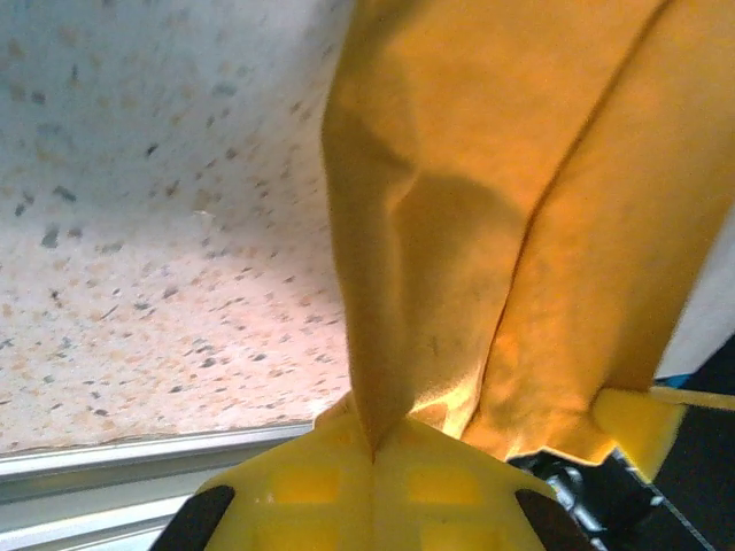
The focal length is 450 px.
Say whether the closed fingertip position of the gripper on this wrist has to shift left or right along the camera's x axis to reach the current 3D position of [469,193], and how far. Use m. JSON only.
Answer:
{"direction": "right", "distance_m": 0.030}

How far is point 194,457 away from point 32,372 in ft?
0.22

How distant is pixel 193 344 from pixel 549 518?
103 mm

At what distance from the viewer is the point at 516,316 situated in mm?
176

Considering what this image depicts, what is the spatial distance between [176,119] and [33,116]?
0.02 metres

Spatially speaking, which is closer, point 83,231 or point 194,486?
point 83,231

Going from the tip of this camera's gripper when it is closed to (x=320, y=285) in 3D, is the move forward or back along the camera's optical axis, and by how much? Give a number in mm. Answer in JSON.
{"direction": "forward", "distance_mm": 47}

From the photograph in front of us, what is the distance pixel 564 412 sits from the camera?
202 millimetres

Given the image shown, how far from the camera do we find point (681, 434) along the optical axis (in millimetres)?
173

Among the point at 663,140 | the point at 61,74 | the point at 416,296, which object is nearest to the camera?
the point at 61,74

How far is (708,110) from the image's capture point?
15.9 cm

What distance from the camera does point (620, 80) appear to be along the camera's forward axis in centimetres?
14.6

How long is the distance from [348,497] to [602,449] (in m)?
0.19

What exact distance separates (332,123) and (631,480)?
0.41 meters

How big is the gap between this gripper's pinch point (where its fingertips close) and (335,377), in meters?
0.08

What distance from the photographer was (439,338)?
0.15 m

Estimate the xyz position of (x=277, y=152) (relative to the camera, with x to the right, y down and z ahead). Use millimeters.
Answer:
(-21, -29, 106)

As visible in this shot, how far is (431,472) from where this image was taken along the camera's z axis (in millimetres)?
71

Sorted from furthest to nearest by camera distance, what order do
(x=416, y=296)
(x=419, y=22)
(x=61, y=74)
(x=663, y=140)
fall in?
1. (x=663, y=140)
2. (x=416, y=296)
3. (x=419, y=22)
4. (x=61, y=74)

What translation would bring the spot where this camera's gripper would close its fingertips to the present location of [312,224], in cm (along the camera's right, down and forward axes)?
(-1.6, -4.8, 3.1)

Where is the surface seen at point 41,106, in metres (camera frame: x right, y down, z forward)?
(-0.058, -0.030, 0.078)

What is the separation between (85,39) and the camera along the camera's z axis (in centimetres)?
7.6

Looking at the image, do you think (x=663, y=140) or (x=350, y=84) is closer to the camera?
(x=350, y=84)

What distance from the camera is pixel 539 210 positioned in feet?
0.53

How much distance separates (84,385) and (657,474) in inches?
8.07

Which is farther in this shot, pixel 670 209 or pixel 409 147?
pixel 670 209

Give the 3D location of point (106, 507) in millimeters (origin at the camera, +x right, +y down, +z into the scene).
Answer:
(-89, 79, 150)
